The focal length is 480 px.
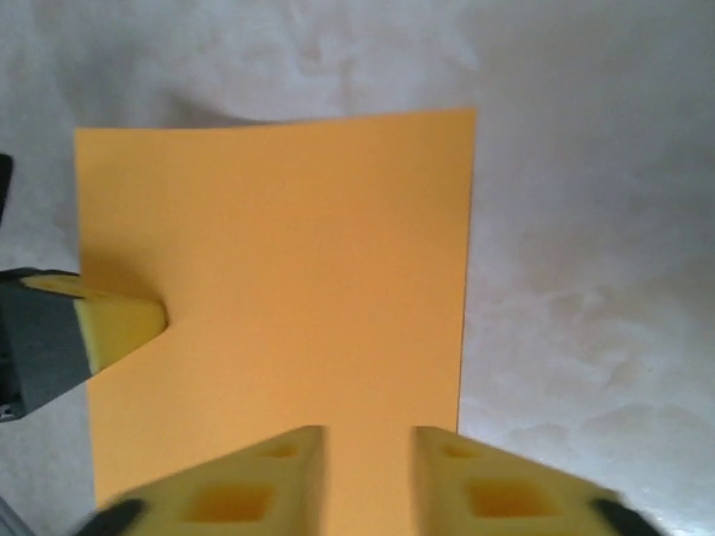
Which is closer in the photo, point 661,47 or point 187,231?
point 661,47

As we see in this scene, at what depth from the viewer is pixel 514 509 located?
72mm

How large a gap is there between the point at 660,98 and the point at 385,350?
11.7cm

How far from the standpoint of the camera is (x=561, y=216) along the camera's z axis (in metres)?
0.138

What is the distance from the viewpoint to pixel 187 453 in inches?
9.70

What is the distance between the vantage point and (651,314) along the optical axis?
0.410 ft

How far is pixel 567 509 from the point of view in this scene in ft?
0.200

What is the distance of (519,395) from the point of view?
15.0 cm

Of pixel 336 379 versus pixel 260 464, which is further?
pixel 336 379

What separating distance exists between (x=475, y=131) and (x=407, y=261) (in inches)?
1.96

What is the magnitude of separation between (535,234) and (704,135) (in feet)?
0.157

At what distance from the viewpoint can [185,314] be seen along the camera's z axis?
240mm

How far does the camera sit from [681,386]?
122 millimetres

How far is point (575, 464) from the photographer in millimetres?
141

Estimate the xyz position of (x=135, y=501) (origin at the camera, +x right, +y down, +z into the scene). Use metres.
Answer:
(-0.030, 0.031, 0.065)

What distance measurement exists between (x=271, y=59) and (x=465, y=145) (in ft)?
0.340

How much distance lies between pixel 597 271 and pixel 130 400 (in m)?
0.238

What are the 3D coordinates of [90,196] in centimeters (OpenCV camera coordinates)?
(-14.3, -3.8, 26.0)

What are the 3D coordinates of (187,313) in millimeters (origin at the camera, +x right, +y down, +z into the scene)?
(-84, 22, 240)

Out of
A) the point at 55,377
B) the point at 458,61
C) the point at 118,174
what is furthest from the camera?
the point at 118,174

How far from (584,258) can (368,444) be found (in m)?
0.110

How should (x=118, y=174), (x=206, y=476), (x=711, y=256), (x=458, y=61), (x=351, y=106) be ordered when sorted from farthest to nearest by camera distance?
(x=118, y=174), (x=351, y=106), (x=458, y=61), (x=711, y=256), (x=206, y=476)

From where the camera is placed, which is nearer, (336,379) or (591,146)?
(591,146)
